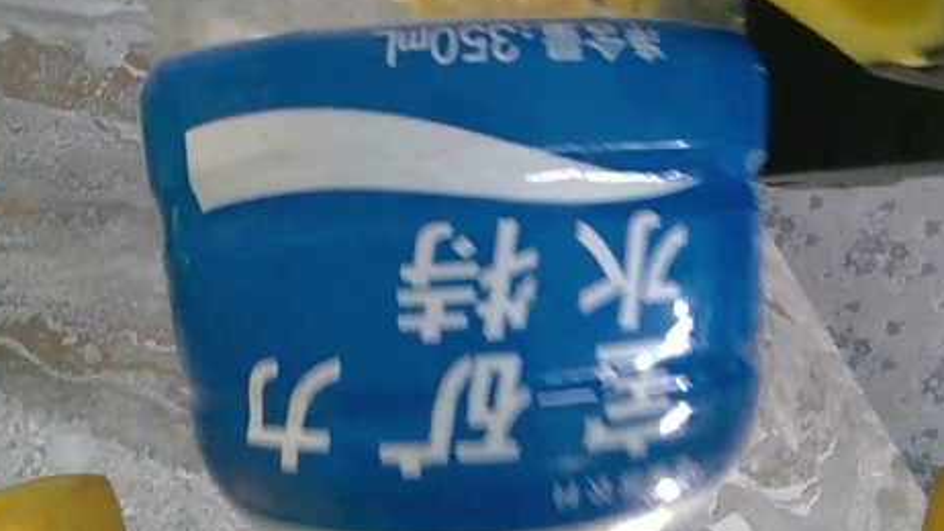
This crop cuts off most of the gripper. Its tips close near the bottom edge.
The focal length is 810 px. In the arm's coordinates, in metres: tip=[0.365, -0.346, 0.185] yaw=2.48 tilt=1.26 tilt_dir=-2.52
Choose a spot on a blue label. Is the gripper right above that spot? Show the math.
Blue label: at (462, 246)
Going straight down, the gripper lands at: (517, 517)
Offset right in the picture ≈ -0.030 m
Offset up in the picture ≈ 0.009 m
Picture right, in the arm's axes = (cos(yaw), sin(yaw)) = (cos(2.48), sin(2.48)) = (-0.789, 0.614)
Picture up, in the arm's axes = (-sin(yaw), cos(yaw)) = (-0.614, -0.789)
Move = offset right × picture right + offset up × picture up = -0.030 × (-0.789, 0.614) + 0.009 × (-0.614, -0.789) = (0.018, -0.026) m
New position = tip + move = (0.365, -0.346) + (0.018, -0.026) = (0.383, -0.372) m
Distance to move = √(0.018² + (-0.026)²) = 0.032 m
Lined up (within 0.02 m)? 0.032 ≥ 0.02, so no
